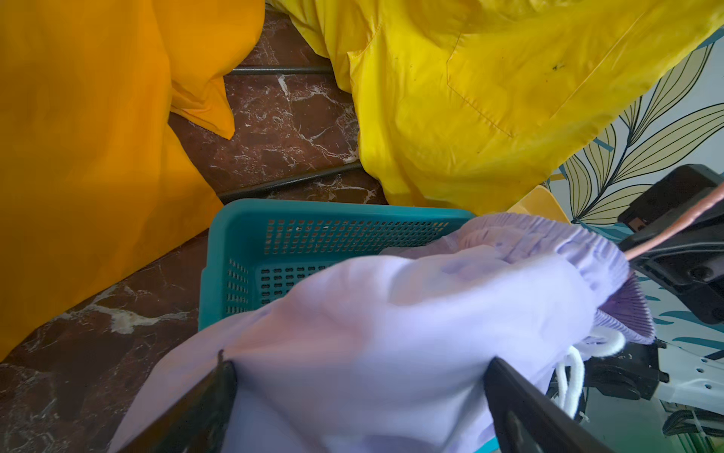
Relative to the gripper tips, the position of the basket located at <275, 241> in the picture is higher.
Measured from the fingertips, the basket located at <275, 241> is 233 mm away.
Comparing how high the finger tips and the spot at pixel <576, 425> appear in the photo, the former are higher.
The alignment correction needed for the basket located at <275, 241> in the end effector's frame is 102 mm to the left and 64 mm down.
